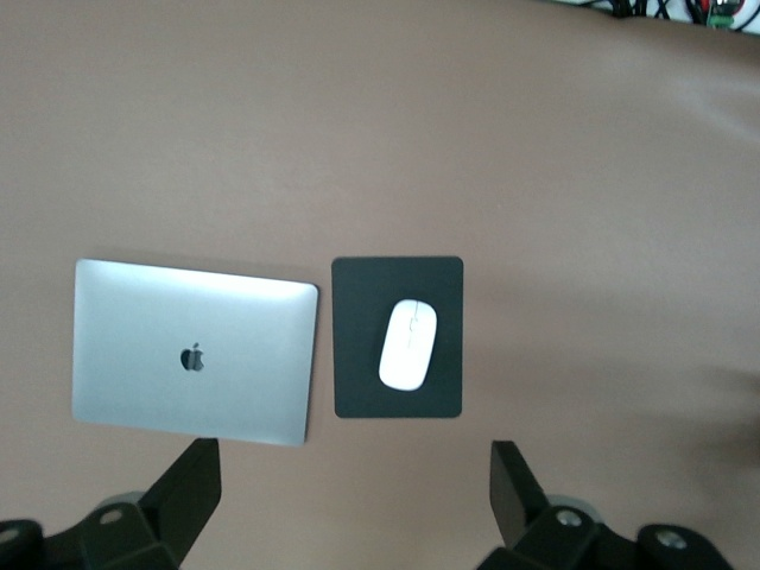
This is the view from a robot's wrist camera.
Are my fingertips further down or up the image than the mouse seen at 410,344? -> The fingertips are further down in the image.
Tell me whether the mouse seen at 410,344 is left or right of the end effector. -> Right!
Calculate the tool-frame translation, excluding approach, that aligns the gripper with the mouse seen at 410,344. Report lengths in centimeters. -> You'd move 4.2 centimeters right and 3.8 centimeters down.
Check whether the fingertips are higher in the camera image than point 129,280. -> No.
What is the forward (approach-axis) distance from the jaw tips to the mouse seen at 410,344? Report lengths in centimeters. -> Around 39.1 centimeters forward.
